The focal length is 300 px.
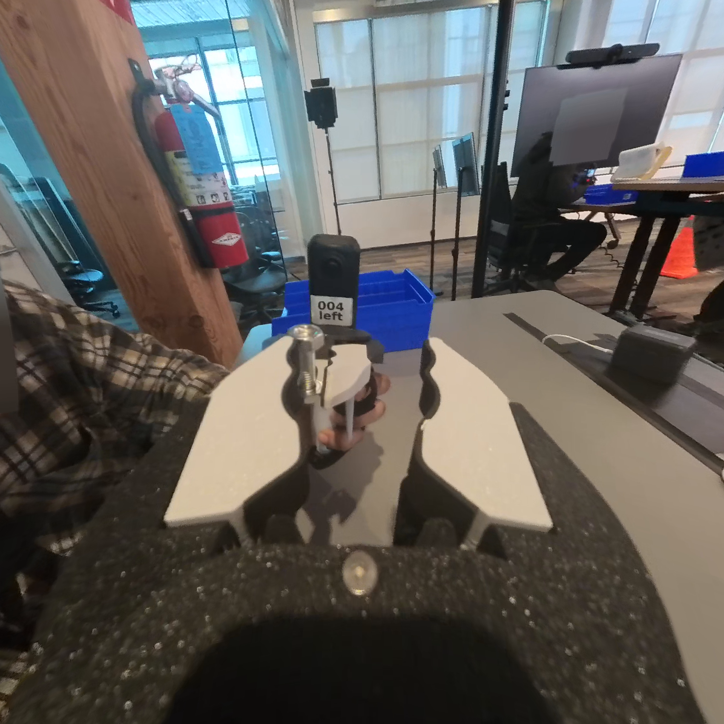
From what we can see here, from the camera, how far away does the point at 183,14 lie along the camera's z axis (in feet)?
10.142

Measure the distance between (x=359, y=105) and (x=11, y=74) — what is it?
187.18 inches

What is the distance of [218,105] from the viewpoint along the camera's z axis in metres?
3.908

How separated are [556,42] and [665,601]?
20.562ft

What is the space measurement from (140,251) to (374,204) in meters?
4.679

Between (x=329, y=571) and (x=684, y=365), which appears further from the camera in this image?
(x=684, y=365)

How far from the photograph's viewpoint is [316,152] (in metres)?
4.236

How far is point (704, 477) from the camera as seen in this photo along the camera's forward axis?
0.993ft

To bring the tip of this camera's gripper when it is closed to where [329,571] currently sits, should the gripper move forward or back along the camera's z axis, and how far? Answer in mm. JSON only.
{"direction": "back", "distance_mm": 94}

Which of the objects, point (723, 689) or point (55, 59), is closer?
point (723, 689)

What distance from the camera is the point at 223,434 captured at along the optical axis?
0.256 feet

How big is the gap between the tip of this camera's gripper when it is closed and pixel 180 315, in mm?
747

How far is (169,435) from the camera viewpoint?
77 mm

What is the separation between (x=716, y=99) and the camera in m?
4.442

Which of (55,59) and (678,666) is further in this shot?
(55,59)

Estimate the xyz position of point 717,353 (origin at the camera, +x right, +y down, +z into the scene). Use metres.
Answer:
(2.004, -0.050, 1.711)

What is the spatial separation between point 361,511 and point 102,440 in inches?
11.76

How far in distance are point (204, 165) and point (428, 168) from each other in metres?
4.916

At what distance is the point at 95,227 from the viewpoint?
2.084 feet

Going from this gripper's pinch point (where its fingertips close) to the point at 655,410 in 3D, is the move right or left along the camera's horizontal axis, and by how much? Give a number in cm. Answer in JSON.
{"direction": "right", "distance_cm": 37.3}

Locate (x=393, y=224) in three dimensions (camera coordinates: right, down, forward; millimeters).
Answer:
(501, -2209, 4896)

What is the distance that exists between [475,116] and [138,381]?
223.17 inches

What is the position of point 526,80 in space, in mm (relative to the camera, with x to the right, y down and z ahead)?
(1717, -2948, 3177)

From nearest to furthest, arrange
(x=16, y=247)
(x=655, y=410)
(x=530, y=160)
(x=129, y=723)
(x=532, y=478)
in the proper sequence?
(x=129, y=723) < (x=532, y=478) < (x=655, y=410) < (x=16, y=247) < (x=530, y=160)

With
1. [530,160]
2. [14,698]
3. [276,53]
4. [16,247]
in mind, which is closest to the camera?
[14,698]

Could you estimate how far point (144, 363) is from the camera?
394 millimetres

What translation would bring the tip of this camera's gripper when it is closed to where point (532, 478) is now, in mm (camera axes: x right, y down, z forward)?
(38, 36, -75)
